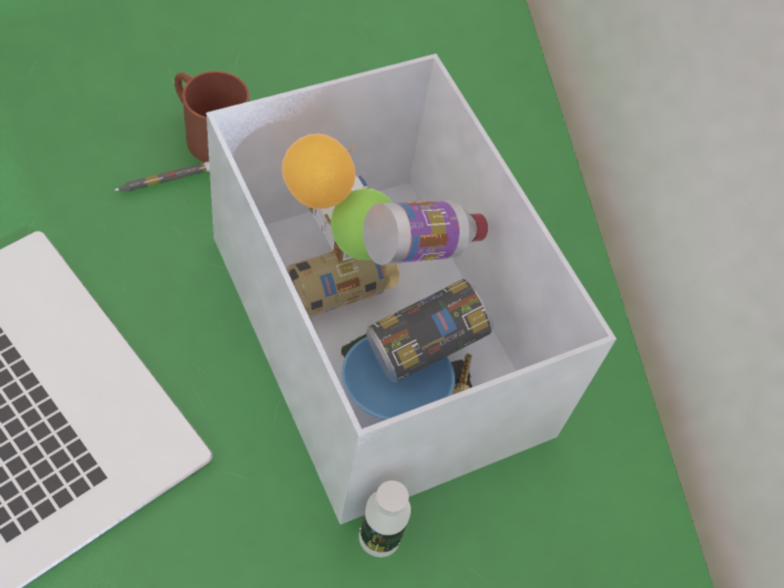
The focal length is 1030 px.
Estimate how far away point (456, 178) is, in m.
1.15
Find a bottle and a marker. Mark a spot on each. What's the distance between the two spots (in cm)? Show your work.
Bottle: at (420, 231), depth ≈ 100.8 cm
Marker: at (165, 176), depth ≈ 124.4 cm
Difference across the image ≈ 31.4 cm
Depth difference = 124.4 - 100.8 = 23.6 cm
Straight-line distance = √(difference across the image² + depth difference²) = √(31.4² + 23.6²) = 39.3 cm
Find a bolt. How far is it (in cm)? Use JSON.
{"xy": [464, 375], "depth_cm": 113.0}
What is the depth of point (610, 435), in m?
1.14
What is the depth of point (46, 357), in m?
1.10
